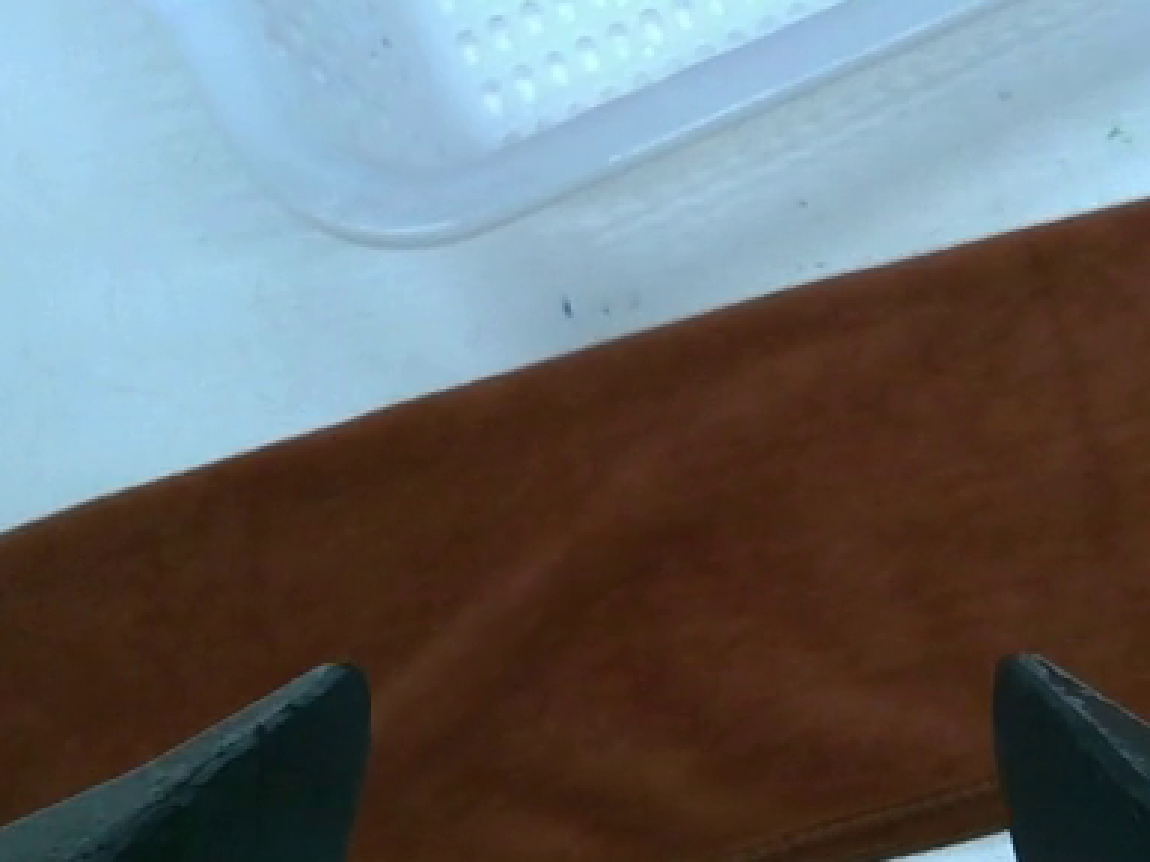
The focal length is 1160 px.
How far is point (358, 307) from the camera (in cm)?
30.7
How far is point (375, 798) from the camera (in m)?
0.294
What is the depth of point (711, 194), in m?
0.314
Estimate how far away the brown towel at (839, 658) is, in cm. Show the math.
Real size ≈ 14.6 cm
Endpoints: (751, 303), (888, 851)
Size in pixels = √((888 − 751)² + (851 − 303)²) = 565 px
Distance = focal length × real size / size in pixels = 1160 × 14.6 / 565 = 30.0 cm
